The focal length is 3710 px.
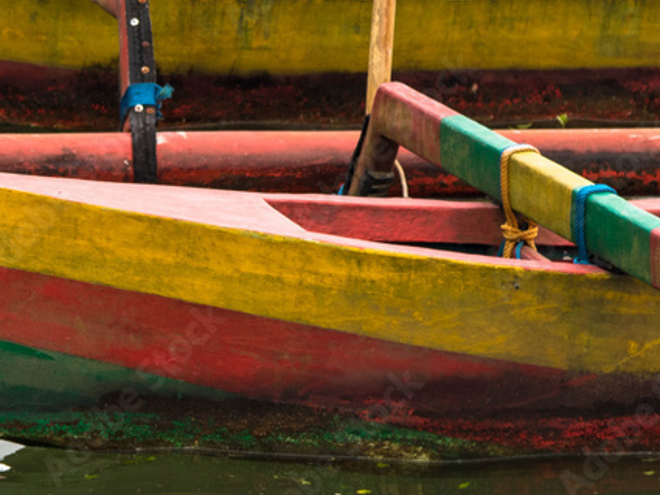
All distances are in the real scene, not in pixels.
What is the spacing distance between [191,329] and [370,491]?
72cm

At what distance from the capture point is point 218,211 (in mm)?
10511

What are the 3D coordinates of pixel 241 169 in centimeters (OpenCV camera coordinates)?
(-32, -28, 1345)

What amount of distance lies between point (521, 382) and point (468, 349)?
0.24 m

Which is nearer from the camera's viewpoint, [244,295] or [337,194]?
[244,295]

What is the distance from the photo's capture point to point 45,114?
52.0 ft

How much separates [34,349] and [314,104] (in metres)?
5.91

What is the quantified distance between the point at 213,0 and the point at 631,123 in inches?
83.5

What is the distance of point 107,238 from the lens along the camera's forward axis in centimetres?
993

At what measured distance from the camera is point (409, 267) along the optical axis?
10.1 m

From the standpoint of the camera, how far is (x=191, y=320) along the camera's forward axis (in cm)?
1011

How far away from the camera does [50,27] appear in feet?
50.7

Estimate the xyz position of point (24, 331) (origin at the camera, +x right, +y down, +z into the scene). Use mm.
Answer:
(-836, 229, 10126)

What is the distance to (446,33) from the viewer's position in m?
15.8

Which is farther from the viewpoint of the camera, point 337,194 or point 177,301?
point 337,194

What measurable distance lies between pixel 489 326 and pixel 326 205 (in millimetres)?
1137

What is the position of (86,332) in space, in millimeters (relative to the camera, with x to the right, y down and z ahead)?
(-667, 234, 10147)

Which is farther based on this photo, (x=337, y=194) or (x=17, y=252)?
(x=337, y=194)

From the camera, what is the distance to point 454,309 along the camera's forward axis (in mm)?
10163

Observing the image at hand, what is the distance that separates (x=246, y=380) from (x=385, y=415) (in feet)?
1.42

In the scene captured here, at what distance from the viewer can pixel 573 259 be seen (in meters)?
10.9
